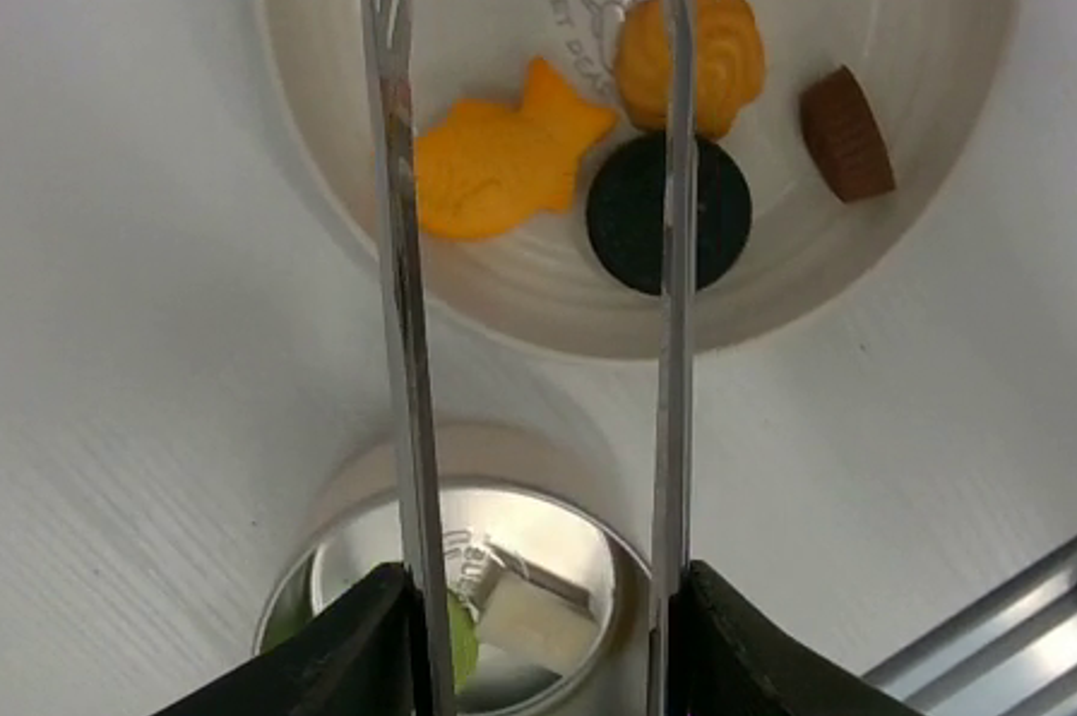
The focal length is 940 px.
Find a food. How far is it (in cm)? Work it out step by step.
Position in the image: (494, 164)
Edges: (420, 206), (603, 106)
Size in the image = √((603 − 420)² + (206 − 106)²) = 209 px
Real size ≈ 5.8 cm
Depth = focal length × real size / size in the image = 940 × 5.8 / 209 = 26.1 cm
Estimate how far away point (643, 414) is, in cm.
30.2
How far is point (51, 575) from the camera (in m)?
0.301
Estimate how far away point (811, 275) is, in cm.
27.6
